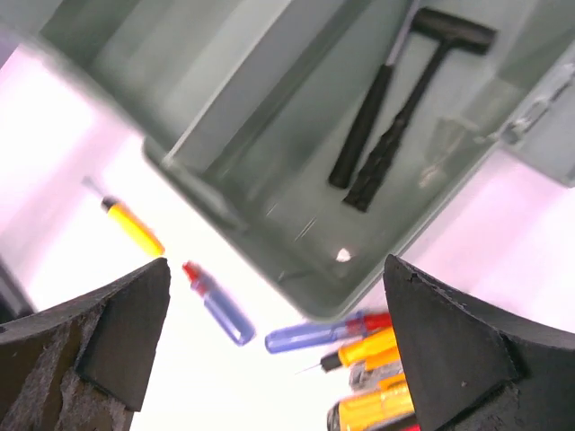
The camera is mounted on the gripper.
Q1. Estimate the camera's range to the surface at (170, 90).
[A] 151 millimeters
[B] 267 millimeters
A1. B

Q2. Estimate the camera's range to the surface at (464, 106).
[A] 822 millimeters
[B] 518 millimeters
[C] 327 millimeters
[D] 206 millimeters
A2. C

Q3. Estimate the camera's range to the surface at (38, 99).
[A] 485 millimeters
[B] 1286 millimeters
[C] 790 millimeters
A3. A

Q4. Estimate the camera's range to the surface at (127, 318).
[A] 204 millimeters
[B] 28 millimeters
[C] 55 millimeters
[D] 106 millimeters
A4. D

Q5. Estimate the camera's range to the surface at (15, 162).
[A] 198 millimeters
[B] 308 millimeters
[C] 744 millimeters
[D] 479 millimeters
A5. D

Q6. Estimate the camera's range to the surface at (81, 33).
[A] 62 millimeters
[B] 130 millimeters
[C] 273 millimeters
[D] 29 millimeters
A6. C

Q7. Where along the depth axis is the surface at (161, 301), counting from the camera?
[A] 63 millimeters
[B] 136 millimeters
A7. B

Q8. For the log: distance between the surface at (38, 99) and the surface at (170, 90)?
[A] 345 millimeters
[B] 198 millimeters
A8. A

